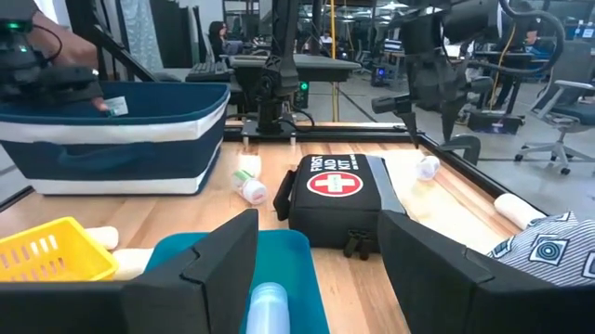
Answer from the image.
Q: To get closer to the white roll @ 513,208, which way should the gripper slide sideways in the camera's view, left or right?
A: right
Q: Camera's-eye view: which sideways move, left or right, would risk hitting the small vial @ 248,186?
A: left
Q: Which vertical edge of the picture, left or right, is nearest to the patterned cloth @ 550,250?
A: right
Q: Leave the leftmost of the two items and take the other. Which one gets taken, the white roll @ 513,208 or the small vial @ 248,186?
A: the white roll
